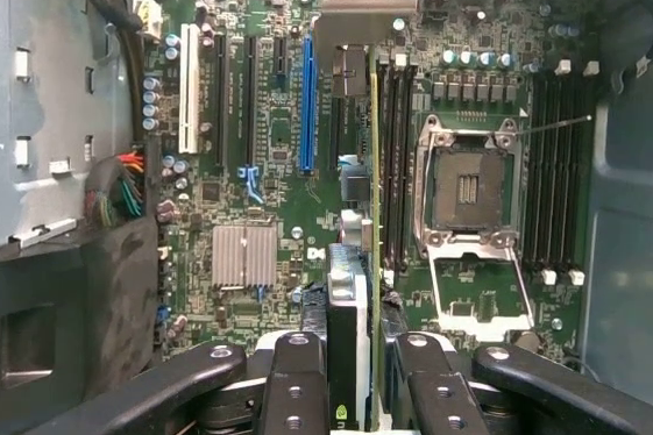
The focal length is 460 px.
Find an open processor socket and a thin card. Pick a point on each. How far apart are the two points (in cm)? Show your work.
Open processor socket: pixel (468, 187), depth ≈ 32.8 cm
Thin card: pixel (352, 287), depth ≈ 13.1 cm
Difference across the image ≈ 9.6 cm
Depth difference = 32.8 − 13.1 = 19.7 cm
Total distance = √(difference across the image² + depth difference²) = √(9.6² + 19.7²) = 21.9 cm
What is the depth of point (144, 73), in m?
0.316
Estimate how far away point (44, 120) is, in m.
0.216
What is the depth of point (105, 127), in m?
0.279
